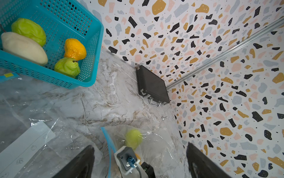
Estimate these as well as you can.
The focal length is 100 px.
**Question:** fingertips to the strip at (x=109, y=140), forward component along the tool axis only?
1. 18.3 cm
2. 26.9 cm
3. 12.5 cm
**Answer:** 1

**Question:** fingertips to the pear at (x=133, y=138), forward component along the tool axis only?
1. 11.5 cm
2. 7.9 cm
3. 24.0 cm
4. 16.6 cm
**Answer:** 3

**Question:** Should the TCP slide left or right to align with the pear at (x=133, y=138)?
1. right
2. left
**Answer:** 2

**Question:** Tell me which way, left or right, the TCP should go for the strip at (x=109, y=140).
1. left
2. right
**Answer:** 1

